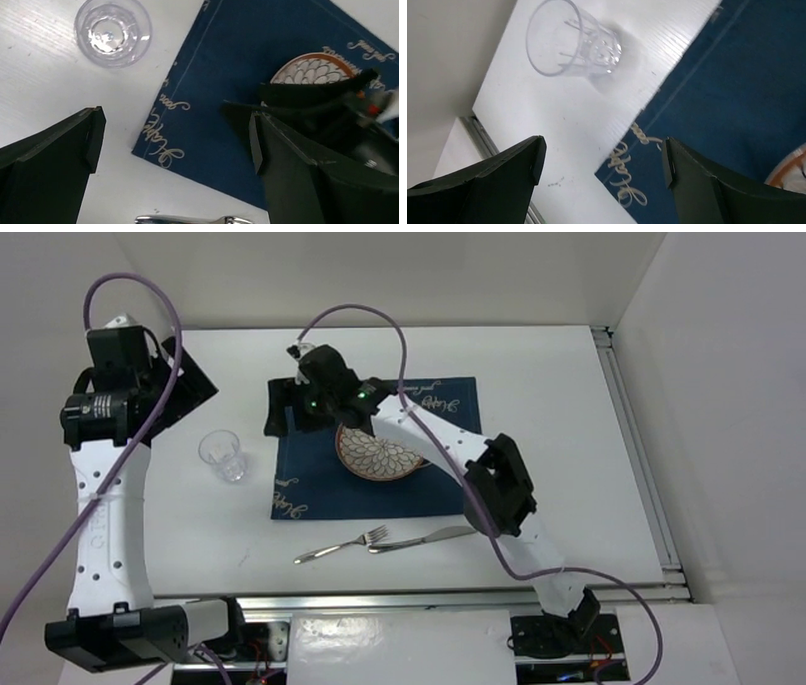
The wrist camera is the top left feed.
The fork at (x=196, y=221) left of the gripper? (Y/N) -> N
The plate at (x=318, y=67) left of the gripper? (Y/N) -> N
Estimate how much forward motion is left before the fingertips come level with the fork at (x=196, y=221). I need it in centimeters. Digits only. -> 6.1
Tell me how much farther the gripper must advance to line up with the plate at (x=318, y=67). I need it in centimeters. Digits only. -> 26.6
